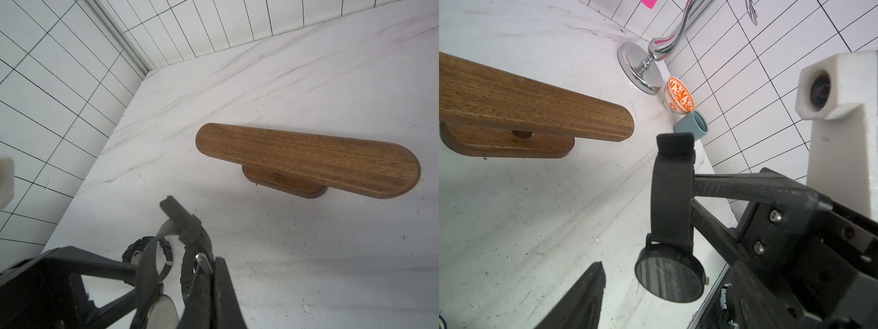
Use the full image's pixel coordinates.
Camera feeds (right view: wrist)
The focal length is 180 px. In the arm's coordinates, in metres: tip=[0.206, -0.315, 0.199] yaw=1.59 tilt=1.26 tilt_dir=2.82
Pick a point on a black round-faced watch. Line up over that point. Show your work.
Black round-faced watch: pixel (669, 273)
Going straight down, the gripper lands at: (541, 293)
Error right in the image ~ 0.015 m
Error up in the image ~ 0.001 m
Image right, in the arm's axes = (cos(yaw), sin(yaw)) = (cos(1.59), sin(1.59)) = (-0.019, 1.000)
Image up, in the arm's axes = (-sin(yaw), cos(yaw)) = (-1.000, -0.019)
Move = error right * image right + error up * image up = 0.015 * (-0.019, 1.000) + 0.001 * (-1.000, -0.019) = (-0.001, 0.015) m
Target = tip + move = (0.206, -0.315) + (-0.001, 0.015) = (0.205, -0.300) m
Distance to move = sqrt((-0.001)**2 + 0.015**2) = 0.015 m
Lined up before the move (within 0.02 m)? 0.015 < 0.02, so yes
